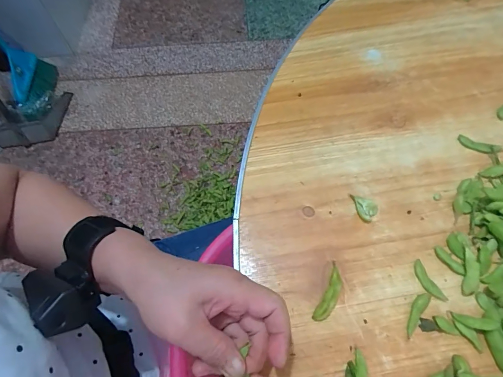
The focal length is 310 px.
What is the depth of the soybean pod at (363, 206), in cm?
32.9
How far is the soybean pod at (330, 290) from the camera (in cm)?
28.8
